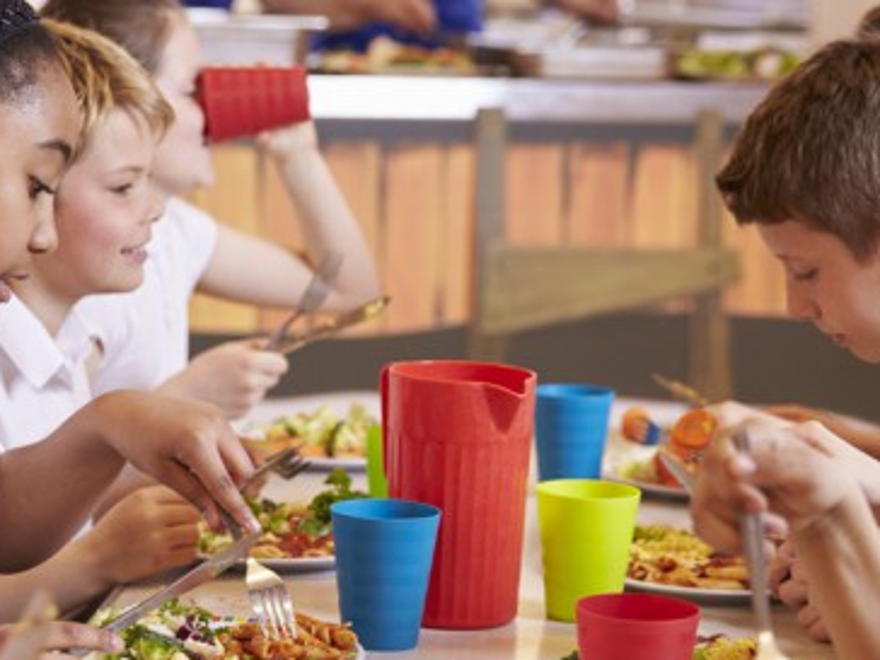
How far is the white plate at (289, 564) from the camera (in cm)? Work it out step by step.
Edges: (253, 559), (334, 559)
Actual span ≈ 7.7 cm
Apparent span = 334 - 253 = 81 px
Focal length ≈ 2070 px
Distance from the camera = focal length × actual span / apparent span = 2070 × 7.7 / 81 = 196.8 cm
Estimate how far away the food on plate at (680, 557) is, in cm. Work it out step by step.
Edges: (630, 551), (746, 566)
Actual span ≈ 11.0 cm
Apparent span = √((746 - 630)² + (566 - 551)²) = 117 px
Distance from the camera = focal length × actual span / apparent span = 2070 × 11.0 / 117 = 194.6 cm
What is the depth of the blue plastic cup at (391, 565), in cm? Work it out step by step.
Edges: (384, 497), (384, 652)
Actual span ≈ 12.6 cm
Apparent span = 652 - 497 = 155 px
Distance from the camera = focal length × actual span / apparent span = 2070 × 12.6 / 155 = 168.3 cm
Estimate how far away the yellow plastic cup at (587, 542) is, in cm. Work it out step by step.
Edges: (573, 479), (573, 622)
Actual span ≈ 12.3 cm
Apparent span = 622 - 479 = 143 px
Distance from the camera = focal length × actual span / apparent span = 2070 × 12.3 / 143 = 178.0 cm
